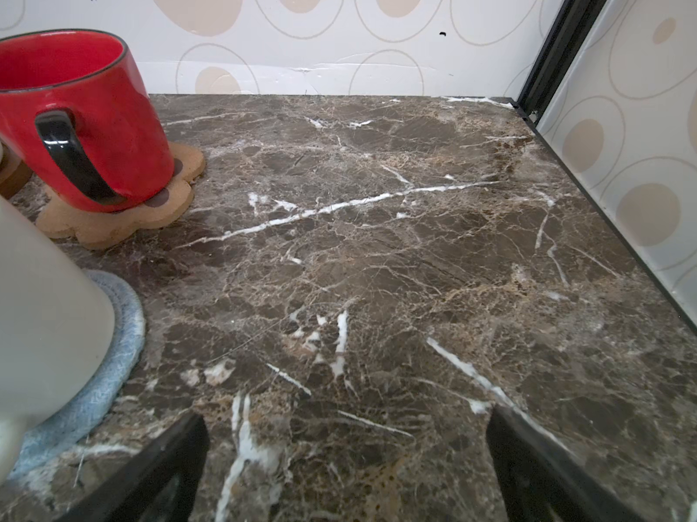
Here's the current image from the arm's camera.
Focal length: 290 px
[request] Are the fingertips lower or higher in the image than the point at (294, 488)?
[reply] higher
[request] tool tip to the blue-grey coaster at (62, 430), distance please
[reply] 14.8 centimetres
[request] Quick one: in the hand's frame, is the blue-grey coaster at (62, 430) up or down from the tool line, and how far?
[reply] down by 4.6 centimetres
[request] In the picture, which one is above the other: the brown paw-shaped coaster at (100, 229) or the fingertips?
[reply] the brown paw-shaped coaster at (100, 229)
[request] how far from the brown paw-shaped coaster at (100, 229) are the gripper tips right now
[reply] 22.7 centimetres
